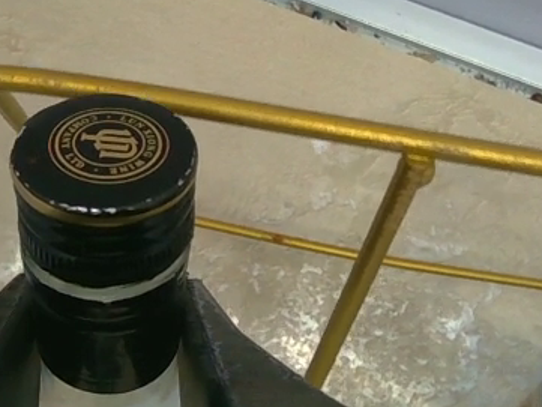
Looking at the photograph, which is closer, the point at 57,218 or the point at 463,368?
the point at 57,218

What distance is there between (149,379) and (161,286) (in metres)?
0.027

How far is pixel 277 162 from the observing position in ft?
1.093

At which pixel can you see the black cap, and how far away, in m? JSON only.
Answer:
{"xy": [102, 150], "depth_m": 0.099}

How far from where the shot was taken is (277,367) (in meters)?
0.094

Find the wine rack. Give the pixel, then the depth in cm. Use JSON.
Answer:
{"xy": [280, 123], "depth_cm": 11.8}

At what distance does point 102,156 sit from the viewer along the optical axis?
98mm

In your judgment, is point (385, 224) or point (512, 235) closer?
point (385, 224)

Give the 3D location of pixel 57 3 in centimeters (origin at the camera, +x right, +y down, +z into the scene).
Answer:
(-11.2, -10.5, 32.2)

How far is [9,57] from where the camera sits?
0.315 meters

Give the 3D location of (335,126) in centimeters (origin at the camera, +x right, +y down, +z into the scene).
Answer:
(1.1, -1.4, 11.9)

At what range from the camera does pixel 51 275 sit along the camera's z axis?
0.101 m

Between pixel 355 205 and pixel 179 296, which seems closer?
pixel 179 296

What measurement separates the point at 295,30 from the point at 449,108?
0.289 ft

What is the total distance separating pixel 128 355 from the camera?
0.382 feet

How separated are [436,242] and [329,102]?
87 mm

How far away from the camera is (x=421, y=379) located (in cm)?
33.4

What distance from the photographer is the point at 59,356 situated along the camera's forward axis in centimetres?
11.6

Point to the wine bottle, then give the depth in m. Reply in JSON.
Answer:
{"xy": [102, 251], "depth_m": 0.096}
